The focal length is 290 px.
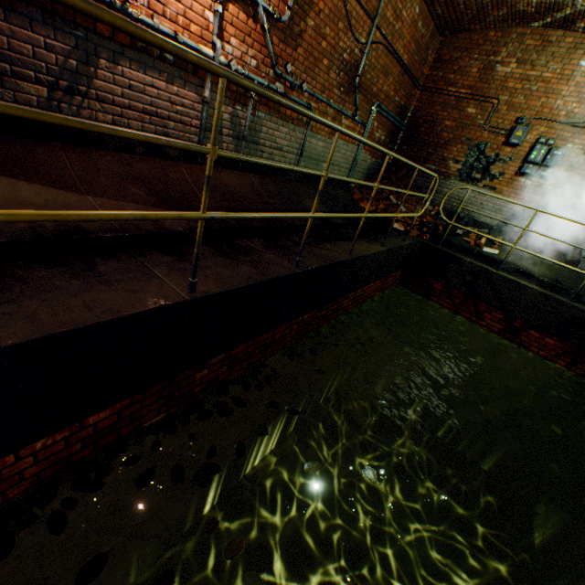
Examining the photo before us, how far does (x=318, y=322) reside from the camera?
4336 mm

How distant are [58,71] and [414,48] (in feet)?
24.9

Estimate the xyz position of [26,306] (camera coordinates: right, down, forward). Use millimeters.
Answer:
(-1362, 72, 1495)

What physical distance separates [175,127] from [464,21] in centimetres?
759

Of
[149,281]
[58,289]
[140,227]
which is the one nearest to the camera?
[58,289]

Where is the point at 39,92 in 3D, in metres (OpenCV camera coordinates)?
(-2.24, -1.77, 2.59)

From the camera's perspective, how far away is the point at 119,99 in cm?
305

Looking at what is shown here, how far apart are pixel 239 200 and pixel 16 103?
7.42 feet

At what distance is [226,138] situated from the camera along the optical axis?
13.9 ft

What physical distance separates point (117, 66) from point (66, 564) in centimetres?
457

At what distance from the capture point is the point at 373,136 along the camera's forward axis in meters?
7.44

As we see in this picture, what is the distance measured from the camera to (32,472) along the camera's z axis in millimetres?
1758

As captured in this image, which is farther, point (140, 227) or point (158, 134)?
point (158, 134)

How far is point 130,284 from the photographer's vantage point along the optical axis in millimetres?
1923

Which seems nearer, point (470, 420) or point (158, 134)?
point (158, 134)

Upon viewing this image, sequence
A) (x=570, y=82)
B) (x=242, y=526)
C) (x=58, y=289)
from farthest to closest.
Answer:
(x=570, y=82)
(x=242, y=526)
(x=58, y=289)

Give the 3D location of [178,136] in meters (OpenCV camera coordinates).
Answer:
(-1.44, -1.97, 3.71)

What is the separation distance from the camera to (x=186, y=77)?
3.44 m

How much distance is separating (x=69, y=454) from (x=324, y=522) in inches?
213

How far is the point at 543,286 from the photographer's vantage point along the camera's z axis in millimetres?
6031

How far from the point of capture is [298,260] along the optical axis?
9.76 feet

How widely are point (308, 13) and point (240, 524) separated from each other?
8.03m

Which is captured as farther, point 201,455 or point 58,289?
point 201,455
